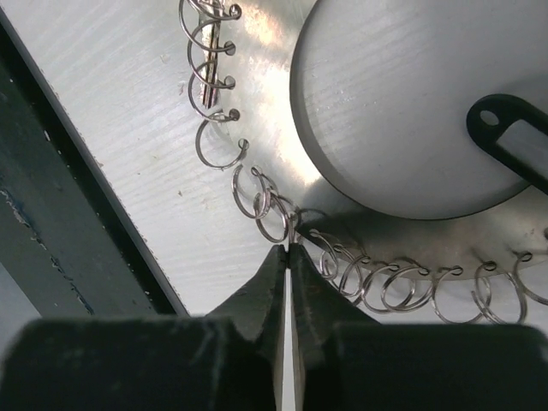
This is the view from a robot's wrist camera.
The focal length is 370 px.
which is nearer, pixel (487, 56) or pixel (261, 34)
pixel (487, 56)
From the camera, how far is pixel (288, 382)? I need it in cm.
9.8
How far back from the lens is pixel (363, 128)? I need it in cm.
12.8
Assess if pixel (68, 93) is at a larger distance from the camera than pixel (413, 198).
yes
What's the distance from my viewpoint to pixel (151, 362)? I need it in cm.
3.1
